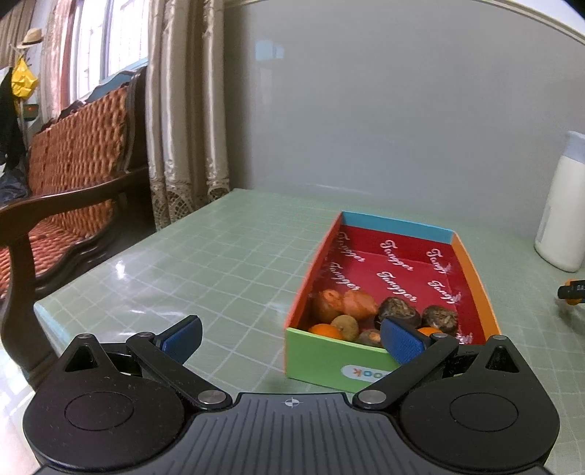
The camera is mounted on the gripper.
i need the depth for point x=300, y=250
38 centimetres.
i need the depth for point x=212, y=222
47 centimetres.
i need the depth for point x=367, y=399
6 centimetres.
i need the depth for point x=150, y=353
8 centimetres.
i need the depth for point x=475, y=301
22 centimetres.
